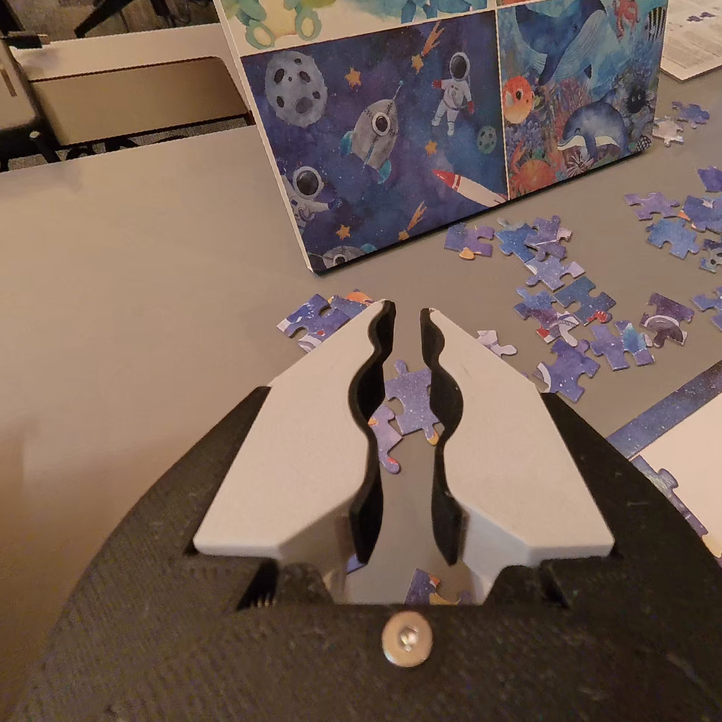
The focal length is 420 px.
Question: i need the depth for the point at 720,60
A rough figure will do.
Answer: ~16 inches

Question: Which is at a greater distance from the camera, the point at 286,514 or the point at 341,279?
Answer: the point at 341,279

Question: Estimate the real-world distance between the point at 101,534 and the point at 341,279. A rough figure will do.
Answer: ~7 inches

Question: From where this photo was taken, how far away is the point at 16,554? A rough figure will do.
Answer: ~8 inches

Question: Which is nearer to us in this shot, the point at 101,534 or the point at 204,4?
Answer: the point at 101,534

